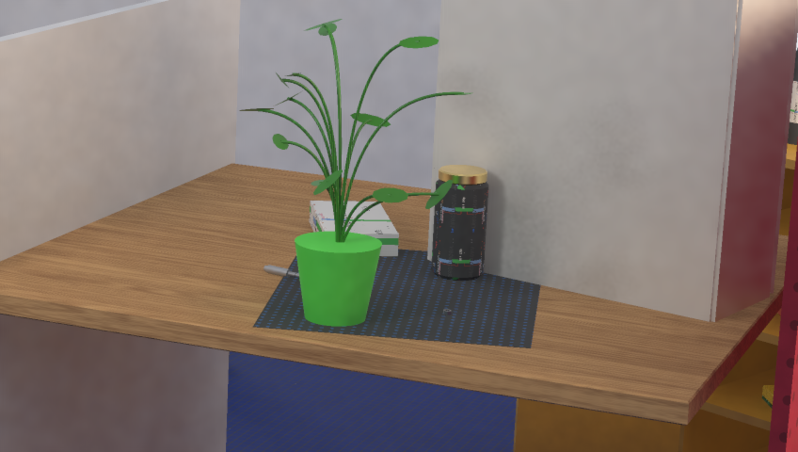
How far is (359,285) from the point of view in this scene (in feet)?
9.021

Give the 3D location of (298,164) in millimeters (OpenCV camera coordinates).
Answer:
(-293, -180, 6381)

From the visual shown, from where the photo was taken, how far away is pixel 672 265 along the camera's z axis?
2.884 metres

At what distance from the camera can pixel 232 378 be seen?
5.094m

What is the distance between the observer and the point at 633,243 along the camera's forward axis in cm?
291.2

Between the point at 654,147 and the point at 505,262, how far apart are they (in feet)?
0.958

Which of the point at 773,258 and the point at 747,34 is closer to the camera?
the point at 747,34

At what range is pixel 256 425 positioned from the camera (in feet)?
15.674

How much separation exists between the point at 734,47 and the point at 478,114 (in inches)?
15.78

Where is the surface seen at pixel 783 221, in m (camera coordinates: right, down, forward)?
(0.712, -0.008, 4.042)

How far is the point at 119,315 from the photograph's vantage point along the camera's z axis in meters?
2.780

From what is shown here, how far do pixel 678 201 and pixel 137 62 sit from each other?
0.904 metres

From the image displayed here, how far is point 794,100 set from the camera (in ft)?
12.858

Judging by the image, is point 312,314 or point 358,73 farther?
point 358,73

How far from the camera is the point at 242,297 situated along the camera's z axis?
2.873 metres

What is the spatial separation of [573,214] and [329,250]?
0.399 meters
